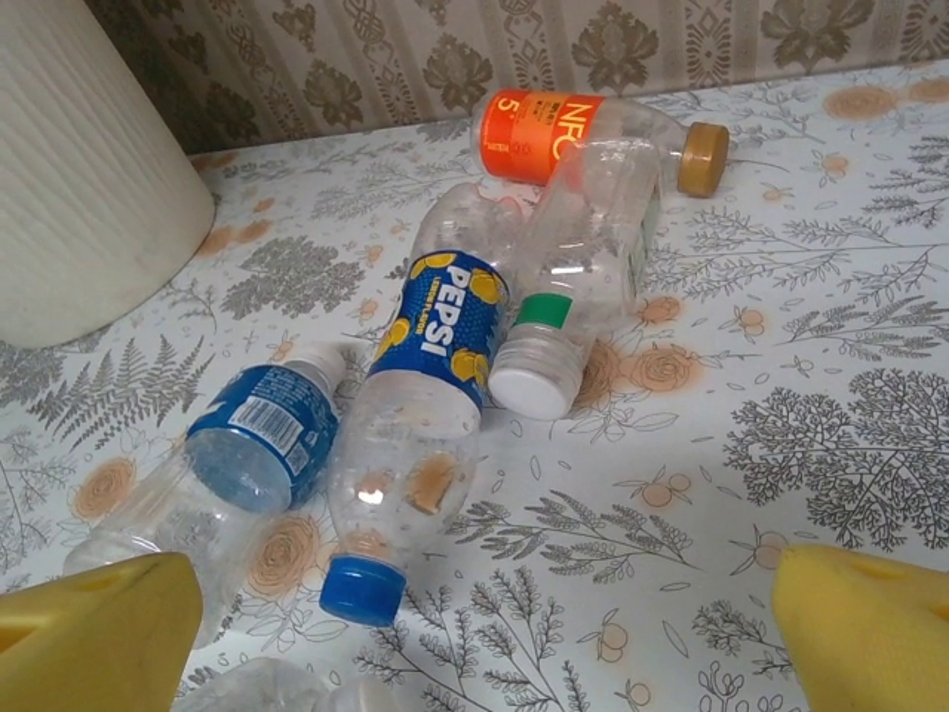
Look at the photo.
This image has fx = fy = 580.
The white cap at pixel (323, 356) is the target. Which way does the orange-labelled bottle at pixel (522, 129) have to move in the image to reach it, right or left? Left
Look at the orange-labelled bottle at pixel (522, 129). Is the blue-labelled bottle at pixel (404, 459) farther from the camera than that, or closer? Closer
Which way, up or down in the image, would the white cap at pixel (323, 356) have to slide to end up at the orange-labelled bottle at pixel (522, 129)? Up
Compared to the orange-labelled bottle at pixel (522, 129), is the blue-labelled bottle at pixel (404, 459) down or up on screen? Down
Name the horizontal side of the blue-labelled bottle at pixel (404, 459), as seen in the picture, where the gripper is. Right
